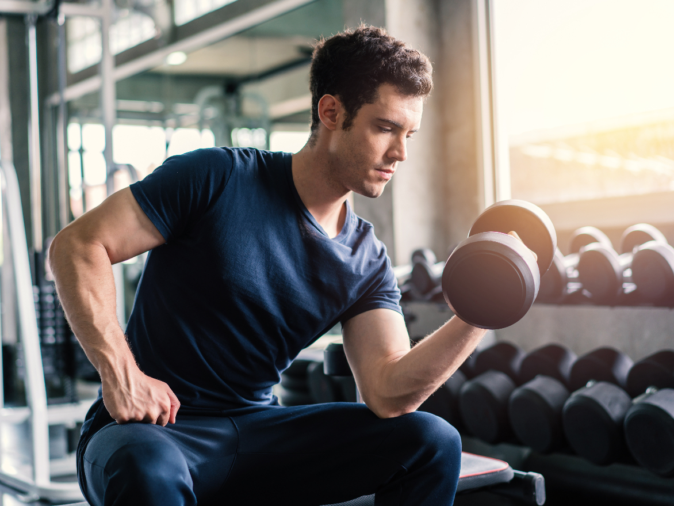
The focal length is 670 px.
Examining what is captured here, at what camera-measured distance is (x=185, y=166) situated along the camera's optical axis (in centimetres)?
130

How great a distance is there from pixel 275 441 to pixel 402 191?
2.50 meters

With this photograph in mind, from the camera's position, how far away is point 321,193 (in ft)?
4.72

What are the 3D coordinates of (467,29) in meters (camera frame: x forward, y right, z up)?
(3.54, 0.69, 1.18)

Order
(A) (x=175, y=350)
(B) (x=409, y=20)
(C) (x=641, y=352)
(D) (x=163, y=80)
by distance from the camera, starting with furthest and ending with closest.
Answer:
(D) (x=163, y=80) > (B) (x=409, y=20) > (C) (x=641, y=352) > (A) (x=175, y=350)

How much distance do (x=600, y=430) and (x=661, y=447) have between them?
0.63 ft

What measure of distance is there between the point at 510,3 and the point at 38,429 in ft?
9.64

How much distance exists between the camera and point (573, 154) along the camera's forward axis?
10.5ft

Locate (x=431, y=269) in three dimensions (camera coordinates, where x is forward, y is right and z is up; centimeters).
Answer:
(283, 40, -7)

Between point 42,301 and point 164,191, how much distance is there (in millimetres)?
2276

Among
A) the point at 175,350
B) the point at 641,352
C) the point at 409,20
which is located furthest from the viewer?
the point at 409,20

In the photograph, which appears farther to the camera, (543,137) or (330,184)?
(543,137)

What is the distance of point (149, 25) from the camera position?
5305 mm

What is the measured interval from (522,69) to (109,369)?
9.45ft

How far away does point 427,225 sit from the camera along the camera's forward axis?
12.3 feet

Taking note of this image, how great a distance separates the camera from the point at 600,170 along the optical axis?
10.1 feet

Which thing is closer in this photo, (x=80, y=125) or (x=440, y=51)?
(x=440, y=51)

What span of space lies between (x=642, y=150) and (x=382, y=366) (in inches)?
83.1

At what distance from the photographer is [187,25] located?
5114mm

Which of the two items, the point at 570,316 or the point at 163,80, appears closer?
the point at 570,316

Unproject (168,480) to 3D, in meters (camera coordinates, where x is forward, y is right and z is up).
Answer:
(1.04, -0.26, -0.35)

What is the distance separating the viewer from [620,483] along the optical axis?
8.54 ft

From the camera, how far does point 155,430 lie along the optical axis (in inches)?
45.3
